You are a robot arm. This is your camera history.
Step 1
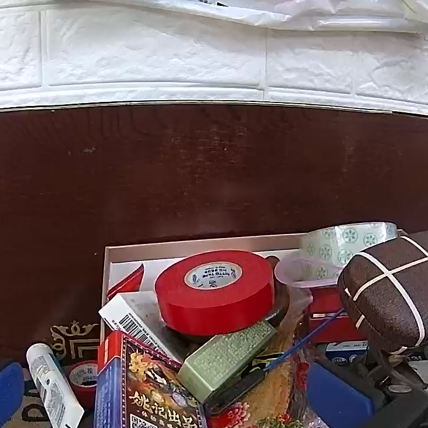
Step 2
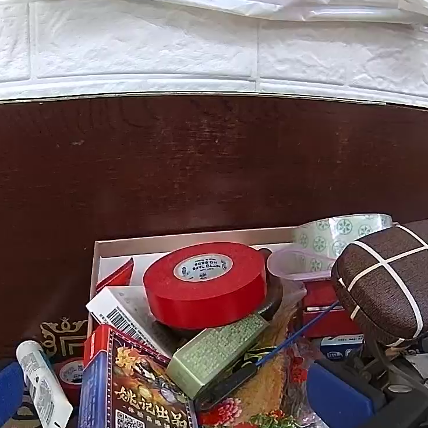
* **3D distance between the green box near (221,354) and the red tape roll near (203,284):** 3.9 centimetres
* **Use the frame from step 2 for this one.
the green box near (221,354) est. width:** 2.4 centimetres
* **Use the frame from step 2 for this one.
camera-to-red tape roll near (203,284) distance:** 23.6 centimetres
